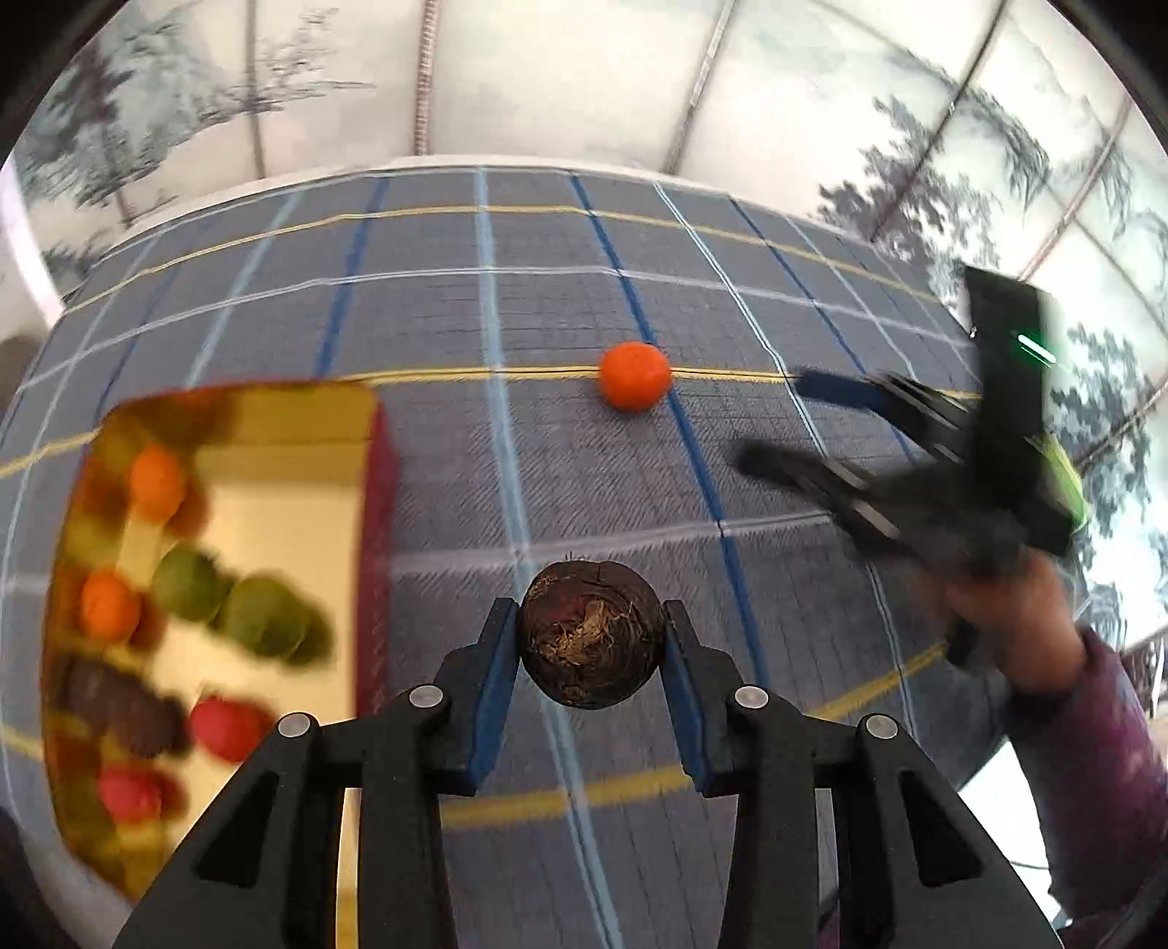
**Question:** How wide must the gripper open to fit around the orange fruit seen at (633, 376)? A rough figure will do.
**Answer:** Somewhere near 4 centimeters.

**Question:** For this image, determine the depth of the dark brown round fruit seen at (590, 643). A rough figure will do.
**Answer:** Depth: 10 centimeters.

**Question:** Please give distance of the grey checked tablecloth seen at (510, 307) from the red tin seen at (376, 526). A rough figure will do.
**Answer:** Estimated: 18 centimeters.

